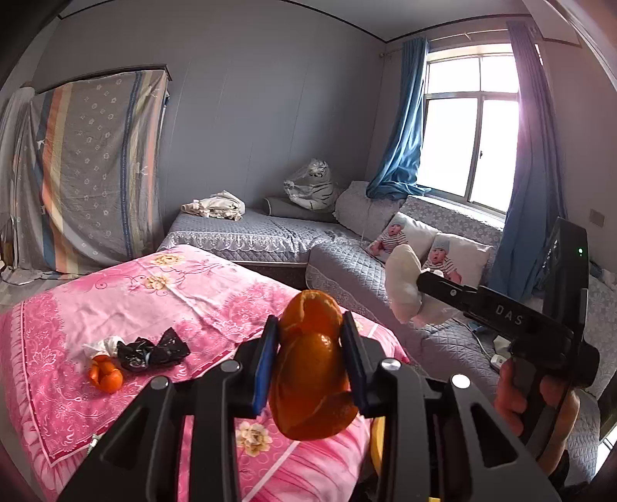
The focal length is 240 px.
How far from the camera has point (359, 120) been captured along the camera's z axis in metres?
2.38

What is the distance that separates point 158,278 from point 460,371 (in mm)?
968

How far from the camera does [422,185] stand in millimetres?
2081

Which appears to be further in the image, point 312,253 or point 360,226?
point 360,226

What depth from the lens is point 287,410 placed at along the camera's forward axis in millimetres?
86

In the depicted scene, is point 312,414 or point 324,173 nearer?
point 312,414

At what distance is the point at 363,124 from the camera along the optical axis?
2.42 metres

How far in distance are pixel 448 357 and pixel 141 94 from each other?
91.96 inches

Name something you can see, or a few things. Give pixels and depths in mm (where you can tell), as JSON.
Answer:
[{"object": "white wad", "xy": [102, 346]}, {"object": "smaller orange peel", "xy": [106, 377]}, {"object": "black wrapper", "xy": [154, 351], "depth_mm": 294}]

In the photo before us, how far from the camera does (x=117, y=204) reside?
4.302ft

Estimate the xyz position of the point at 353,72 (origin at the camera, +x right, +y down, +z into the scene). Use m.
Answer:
(0.525, -2.235, 2.086)

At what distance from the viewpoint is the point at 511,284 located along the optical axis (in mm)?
871

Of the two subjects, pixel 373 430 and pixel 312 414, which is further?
pixel 373 430

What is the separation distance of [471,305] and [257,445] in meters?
0.27

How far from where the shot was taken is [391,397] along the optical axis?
63mm

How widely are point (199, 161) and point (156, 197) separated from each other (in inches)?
22.82

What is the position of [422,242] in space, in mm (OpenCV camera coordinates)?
(709, -127, 1370)

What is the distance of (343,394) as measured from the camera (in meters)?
0.09
